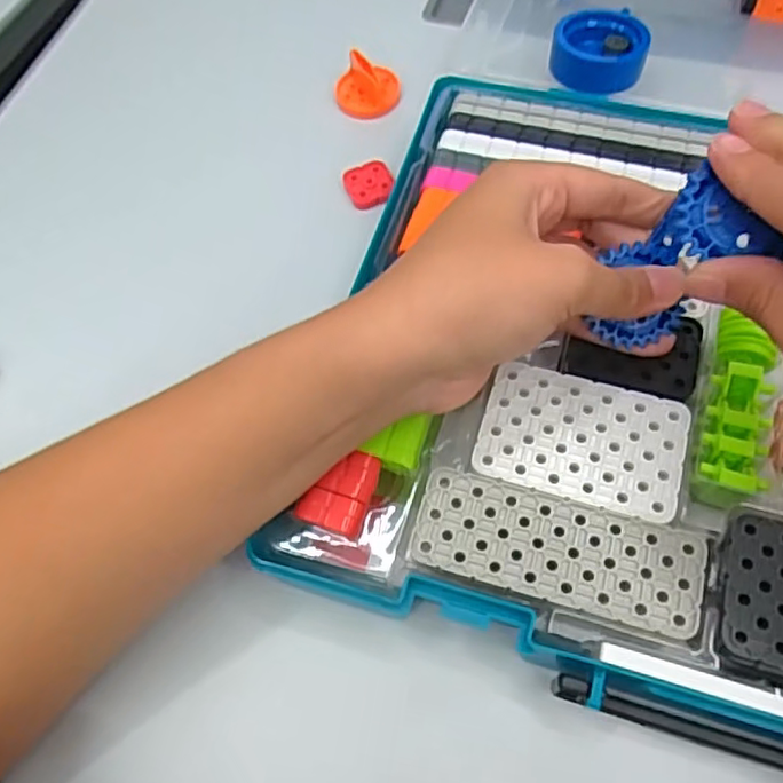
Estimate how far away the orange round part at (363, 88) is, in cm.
41.4
